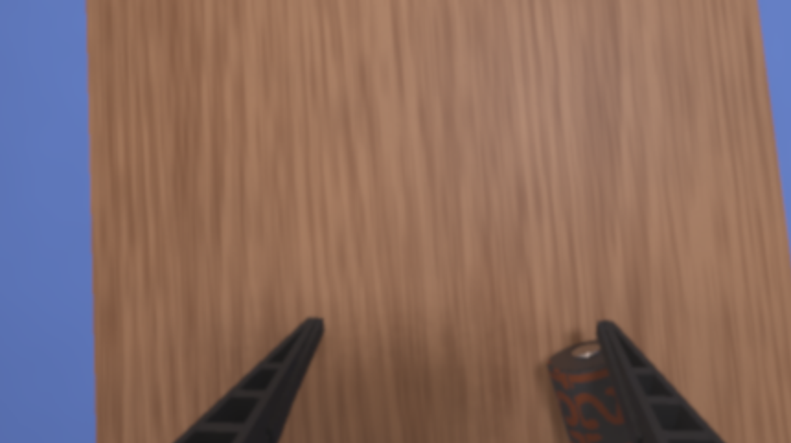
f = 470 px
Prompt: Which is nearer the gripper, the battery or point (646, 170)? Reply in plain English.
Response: Of the battery and point (646, 170), the fingertips are closer to the battery.

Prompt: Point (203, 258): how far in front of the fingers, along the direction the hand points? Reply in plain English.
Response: Counting only the direction the gripper points, point (203, 258) is ahead of the jaw tips by 3.1cm.

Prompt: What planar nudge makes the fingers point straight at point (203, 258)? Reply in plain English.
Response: Centering the claw on point (203, 258) means moving it 9.1cm left and 0.1cm up.

